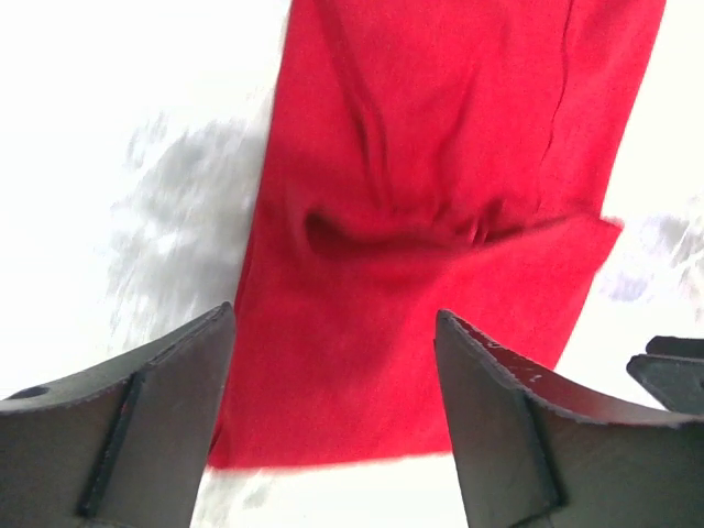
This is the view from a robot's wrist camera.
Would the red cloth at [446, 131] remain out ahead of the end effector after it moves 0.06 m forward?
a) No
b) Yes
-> b) Yes
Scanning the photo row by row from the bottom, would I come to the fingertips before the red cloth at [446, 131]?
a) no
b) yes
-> b) yes
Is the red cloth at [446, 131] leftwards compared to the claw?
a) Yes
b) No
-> b) No
